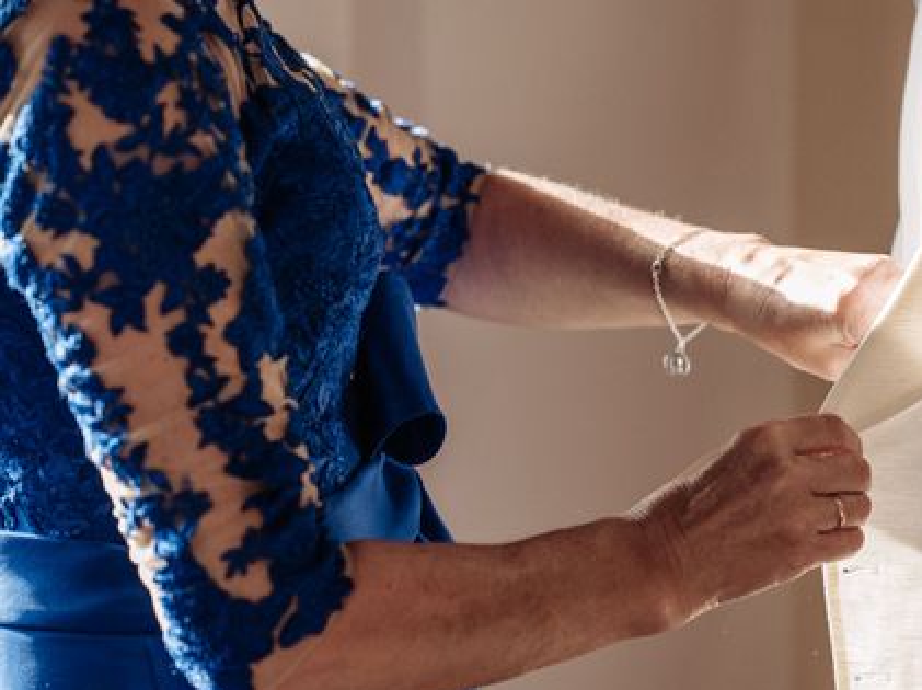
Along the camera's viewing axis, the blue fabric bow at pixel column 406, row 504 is 129.2 centimetres out.
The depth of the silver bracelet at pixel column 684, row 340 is 137.8 centimetres.
